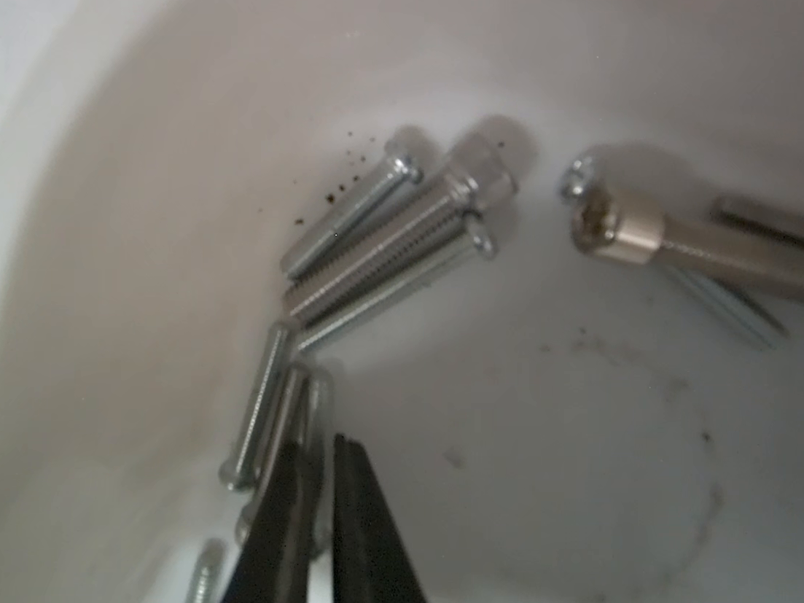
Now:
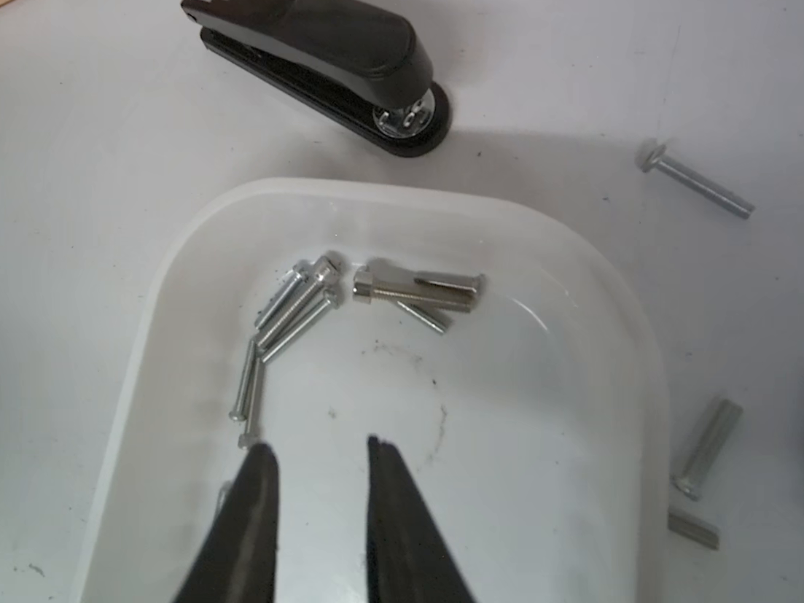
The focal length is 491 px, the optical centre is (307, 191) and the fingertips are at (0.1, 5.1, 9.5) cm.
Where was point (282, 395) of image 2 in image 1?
[345, 410]
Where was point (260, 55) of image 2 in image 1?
out of view
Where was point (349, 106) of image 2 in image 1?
out of view
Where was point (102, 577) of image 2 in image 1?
out of view
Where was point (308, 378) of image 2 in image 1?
[408, 385]
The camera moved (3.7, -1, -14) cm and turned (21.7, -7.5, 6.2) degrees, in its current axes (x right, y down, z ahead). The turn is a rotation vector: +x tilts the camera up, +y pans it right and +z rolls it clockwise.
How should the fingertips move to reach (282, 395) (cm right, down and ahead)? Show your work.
Match in image 1: (345, 410)
Lens distortion: small
Without the rotation = (345, 410) rotated by (-21.7, 7.5, -6.2) degrees = (478, 694)
Parallax in y = 694 - 395 = 299 px
Pixels from centre = 694 - 191 = 503 px
Depth = (focal length · move down - pixels from centre · move ahead) / parallax = (491 · (-1) - 503 · (-14)) / 299 = (-491 - (-7042)) / 299 = 6551 / 299 = 21.9 cm
Right of the camera ≈ -1.1 cm
Down from the camera ≈ 8.5 cm
From the fingertips = (right, down, depth) - fingertips = (-1.1, 8.5, 21.9) - (0.1, 5.1, 9.5) = (-1.2, 3.4, 12.4) cm
Between the fingers? no
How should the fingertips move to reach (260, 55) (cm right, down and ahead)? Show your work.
Match in image 1: out of view, so can't triangulate
Depth ≈ 25.9 cm
Right of the camera ≈ -2.5 cm
Down from the camera ≈ -6.7 cm
From the fingertips = (right, down, depth) - fingertips = (-2.5, -6.7, 25.9) - (0.1, 5.1, 9.5) = (-2.6, -11.8, 16.4) cm
Between the fingers? no
